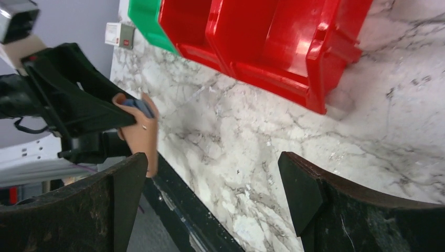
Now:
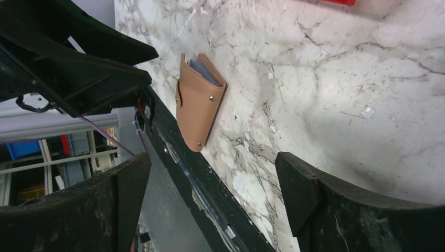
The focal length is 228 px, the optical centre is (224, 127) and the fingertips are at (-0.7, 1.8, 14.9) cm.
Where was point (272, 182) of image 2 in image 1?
[270, 223]
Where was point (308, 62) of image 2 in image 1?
[296, 138]
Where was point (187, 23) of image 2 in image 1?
[195, 95]
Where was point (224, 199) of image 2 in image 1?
[223, 242]
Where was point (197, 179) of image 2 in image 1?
[194, 224]
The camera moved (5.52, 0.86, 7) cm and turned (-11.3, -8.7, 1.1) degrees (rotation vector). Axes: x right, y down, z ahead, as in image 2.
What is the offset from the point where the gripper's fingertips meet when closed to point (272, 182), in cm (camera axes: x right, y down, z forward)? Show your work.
In image 1: (270, 223)
Lens distortion: small
Without the rotation = (270, 223) rotated by (11.3, 8.7, -1.1) degrees = (305, 175)
Parallax in x = 305 - 272 = 33 px
Pixels from centre = 305 - 224 = 81 px
Depth = (focal length × move right - pixels from centre × move ahead) / parallax = (228 × 5.52 - 81 × 7) / 33 = (1258.56 - 567) / 33 = 691.56 / 33 = 21.0 cm
Right of the camera = (x - centre x) × depth / focal length = (272 - 224) × 21.0 / 228 = 4.4 cm
Down from the camera = (y - centre y) × depth / focal length = (182 - 127) × 21.0 / 228 = 5.1 cm
From the fingertips = (right, down, depth) - fingertips = (4.4, 5.1, 21.0) - (-0.7, 1.8, 14.9) = (5.1, 3.3, 6.1) cm
Between the fingers? no
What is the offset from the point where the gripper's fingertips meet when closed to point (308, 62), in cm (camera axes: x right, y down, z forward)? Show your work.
In image 1: (296, 138)
Lens distortion: small
Without the rotation = (296, 138) rotated by (11.3, 8.7, -1.1) degrees = (337, 90)
Parallax in x = 337 - 308 = 29 px
Pixels from centre = 337 - 224 = 113 px
Depth = (focal length × move right - pixels from centre × move ahead) / parallax = (228 × 5.52 - 113 × 7) / 29 = (1258.56 - 791) / 29 = 467.56 / 29 = 16.1 cm
Right of the camera = (x - centre x) × depth / focal length = (308 - 224) × 16.1 / 228 = 5.9 cm
Down from the camera = (y - centre y) × depth / focal length = (62 - 127) × 16.1 / 228 = -4.6 cm
From the fingertips = (right, down, depth) - fingertips = (5.9, -4.6, 16.1) - (-0.7, 1.8, 14.9) = (6.6, -6.4, 1.2) cm
Between the fingers? no
